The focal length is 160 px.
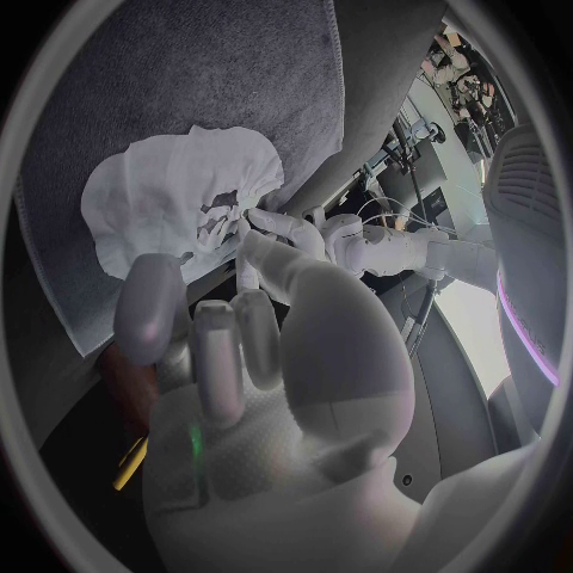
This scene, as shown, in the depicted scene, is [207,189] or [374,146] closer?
[207,189]

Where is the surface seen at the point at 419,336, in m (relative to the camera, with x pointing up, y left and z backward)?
(-0.178, -0.608, -0.542)

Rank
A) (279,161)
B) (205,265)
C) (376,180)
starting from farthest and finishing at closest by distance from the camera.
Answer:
(376,180), (205,265), (279,161)

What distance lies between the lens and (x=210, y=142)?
8.0cm

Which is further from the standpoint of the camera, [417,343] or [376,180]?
[376,180]

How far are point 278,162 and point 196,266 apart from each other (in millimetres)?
171

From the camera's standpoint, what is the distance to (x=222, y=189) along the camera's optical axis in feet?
0.422

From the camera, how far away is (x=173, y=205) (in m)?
0.097

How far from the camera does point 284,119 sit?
10.6cm

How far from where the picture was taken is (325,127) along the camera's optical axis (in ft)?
0.488

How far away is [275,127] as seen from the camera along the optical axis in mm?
108

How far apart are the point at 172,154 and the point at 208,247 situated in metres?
0.141

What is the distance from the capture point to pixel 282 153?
0.149 metres

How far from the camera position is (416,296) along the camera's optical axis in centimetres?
203.0

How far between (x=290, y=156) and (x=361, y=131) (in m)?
0.182

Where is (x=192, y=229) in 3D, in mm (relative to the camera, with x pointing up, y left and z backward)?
(45, 89, -143)

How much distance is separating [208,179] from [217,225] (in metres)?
0.074

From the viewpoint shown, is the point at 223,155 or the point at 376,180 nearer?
the point at 223,155

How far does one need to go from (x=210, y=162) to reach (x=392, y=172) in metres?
1.343

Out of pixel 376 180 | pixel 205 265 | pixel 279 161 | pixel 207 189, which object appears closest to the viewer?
pixel 207 189

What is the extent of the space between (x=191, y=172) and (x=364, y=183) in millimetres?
1454

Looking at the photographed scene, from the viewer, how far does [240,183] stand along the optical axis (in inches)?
5.59

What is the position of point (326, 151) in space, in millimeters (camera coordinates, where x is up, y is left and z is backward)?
(165, -68, -208)
